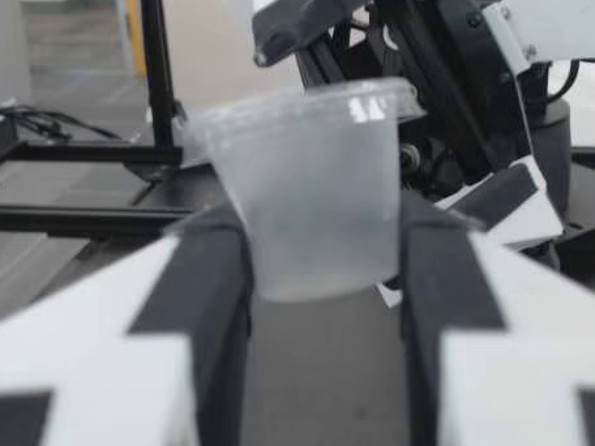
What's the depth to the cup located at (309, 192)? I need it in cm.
about 10.9 centimeters

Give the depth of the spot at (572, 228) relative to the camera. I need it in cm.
about 59.6 centimeters

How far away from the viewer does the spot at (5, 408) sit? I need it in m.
about 0.062 meters

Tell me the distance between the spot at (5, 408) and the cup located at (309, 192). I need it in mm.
about 56 millimeters

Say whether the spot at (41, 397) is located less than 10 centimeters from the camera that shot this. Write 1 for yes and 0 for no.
1

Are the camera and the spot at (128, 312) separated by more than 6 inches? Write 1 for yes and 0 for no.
0

